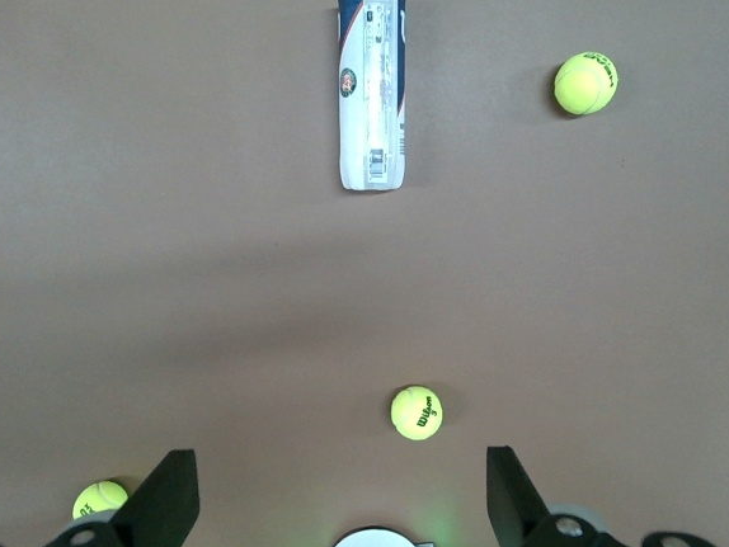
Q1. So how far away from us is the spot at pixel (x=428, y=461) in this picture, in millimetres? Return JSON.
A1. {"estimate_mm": 713}

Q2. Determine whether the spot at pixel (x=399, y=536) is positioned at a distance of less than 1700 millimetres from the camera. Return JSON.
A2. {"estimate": true}

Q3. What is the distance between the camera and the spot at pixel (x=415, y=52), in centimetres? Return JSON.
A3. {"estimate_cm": 58.5}

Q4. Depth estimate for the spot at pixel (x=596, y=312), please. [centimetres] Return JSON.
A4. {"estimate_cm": 65.8}

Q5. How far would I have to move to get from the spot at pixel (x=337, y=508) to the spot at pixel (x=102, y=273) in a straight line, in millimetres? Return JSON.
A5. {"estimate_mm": 473}

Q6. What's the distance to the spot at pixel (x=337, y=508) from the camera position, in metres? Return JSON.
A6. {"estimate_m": 0.733}

